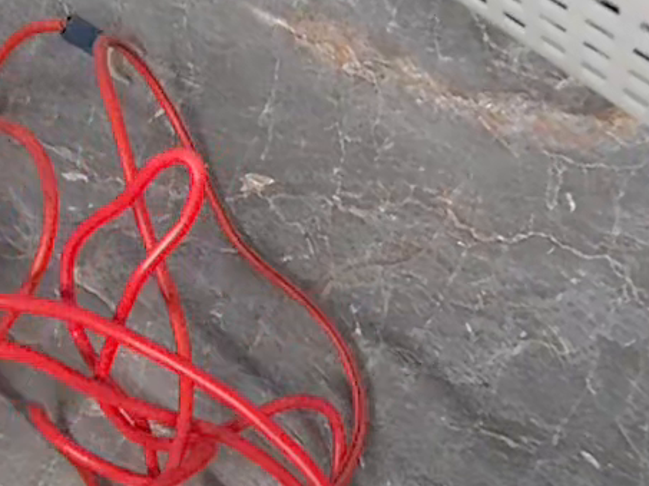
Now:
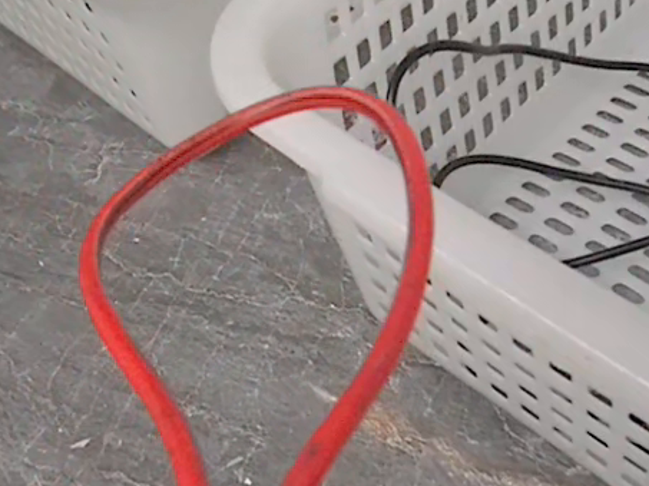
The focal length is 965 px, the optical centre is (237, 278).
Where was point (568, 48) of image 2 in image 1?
out of view
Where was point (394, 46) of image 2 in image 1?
out of view
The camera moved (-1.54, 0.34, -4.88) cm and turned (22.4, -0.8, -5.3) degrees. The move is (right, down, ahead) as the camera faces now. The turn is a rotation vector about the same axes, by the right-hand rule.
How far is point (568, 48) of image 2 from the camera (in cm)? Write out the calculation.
Same point in image 1: out of view, so can't triangulate
Depth ≈ 35.9 cm
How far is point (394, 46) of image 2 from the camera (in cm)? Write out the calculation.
Same point in image 1: out of view, so can't triangulate
Depth ≈ 29.7 cm
